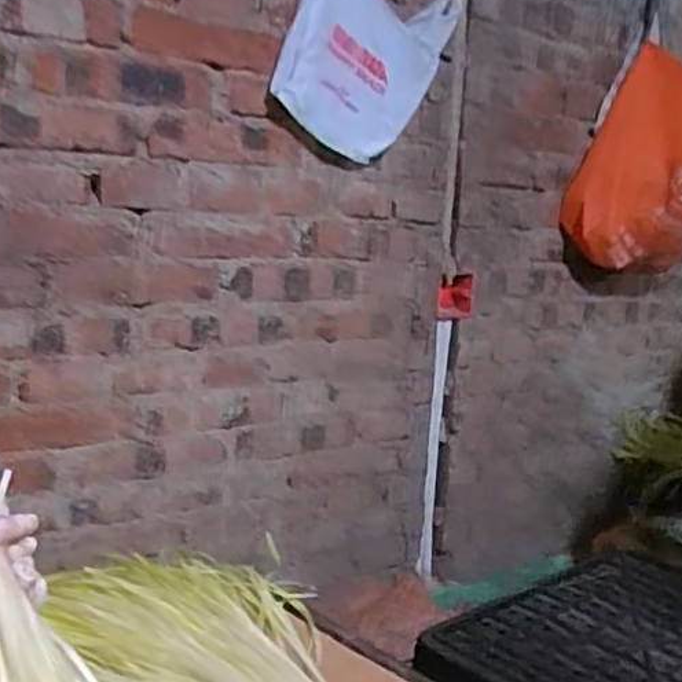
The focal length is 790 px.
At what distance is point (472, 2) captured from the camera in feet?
5.07

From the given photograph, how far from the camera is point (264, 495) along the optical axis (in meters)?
1.31

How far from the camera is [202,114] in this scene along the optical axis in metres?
1.17

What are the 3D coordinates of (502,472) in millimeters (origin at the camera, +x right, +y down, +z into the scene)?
(333, 275, 1628)

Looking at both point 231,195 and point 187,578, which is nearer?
point 187,578

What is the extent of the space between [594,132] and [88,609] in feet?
4.74

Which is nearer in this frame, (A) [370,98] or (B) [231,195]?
(B) [231,195]

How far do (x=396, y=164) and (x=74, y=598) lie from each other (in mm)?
910

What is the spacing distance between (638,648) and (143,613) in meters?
0.62

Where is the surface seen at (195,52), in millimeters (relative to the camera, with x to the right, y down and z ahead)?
(-203, -392, 1152)

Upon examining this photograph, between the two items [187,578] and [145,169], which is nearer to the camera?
[187,578]

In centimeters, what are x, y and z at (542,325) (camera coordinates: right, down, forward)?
(42.2, -2.7, 170.2)

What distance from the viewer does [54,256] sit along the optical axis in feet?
3.43

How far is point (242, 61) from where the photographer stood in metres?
1.20

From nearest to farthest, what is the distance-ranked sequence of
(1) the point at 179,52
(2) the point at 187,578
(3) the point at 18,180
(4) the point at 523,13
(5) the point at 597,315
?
(2) the point at 187,578, (3) the point at 18,180, (1) the point at 179,52, (4) the point at 523,13, (5) the point at 597,315

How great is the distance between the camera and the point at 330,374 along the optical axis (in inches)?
54.06

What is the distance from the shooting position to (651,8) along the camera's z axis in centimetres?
195.0

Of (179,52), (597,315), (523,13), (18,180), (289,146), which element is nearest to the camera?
(18,180)

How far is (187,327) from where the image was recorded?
118.0cm

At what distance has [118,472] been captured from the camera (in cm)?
114.6

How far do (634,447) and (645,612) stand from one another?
2.933 feet

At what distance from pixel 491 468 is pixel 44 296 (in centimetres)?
96.6

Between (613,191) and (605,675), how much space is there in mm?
1046
